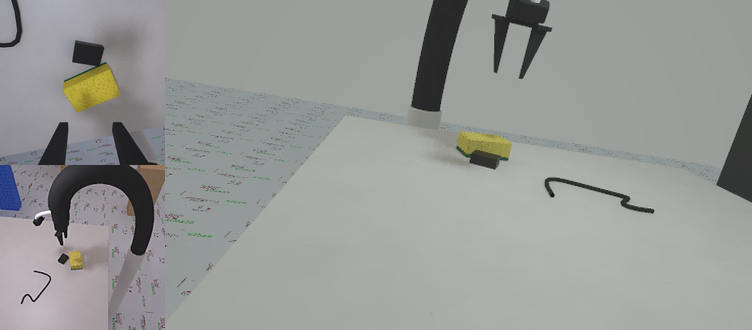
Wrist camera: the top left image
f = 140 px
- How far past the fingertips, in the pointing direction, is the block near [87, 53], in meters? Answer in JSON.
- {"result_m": 0.137}
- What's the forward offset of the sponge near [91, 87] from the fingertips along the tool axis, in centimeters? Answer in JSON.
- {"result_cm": 12.1}
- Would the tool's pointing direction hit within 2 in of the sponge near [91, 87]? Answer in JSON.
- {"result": true}
